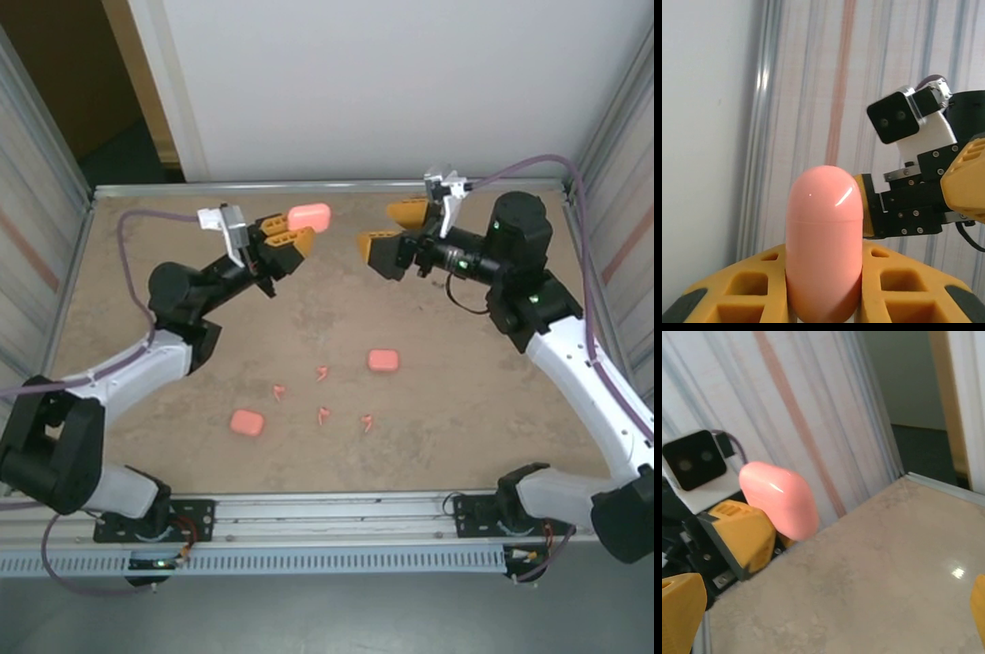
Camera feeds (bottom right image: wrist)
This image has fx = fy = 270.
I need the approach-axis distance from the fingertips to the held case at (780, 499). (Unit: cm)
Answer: 5.4 cm
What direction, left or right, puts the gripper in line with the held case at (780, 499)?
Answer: Left
